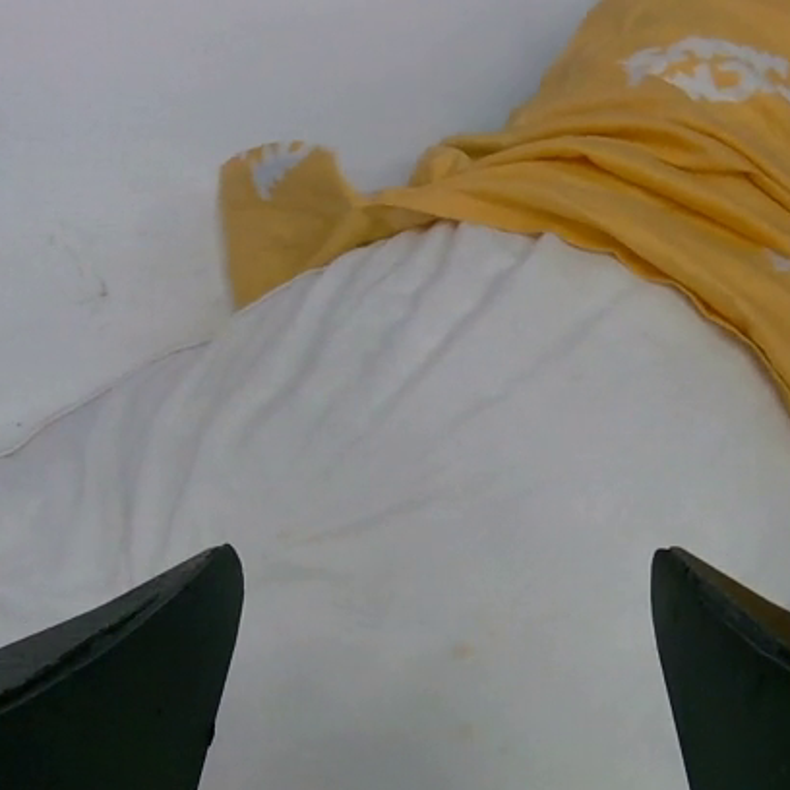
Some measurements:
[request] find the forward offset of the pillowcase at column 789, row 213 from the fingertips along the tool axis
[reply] 25.8 cm ahead.
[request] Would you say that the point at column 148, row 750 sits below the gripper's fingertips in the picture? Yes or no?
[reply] Yes.
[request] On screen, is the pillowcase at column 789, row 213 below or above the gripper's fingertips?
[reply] In the photo, the pillowcase at column 789, row 213 is above the gripper's fingertips.
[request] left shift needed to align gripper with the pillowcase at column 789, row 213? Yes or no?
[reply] No.
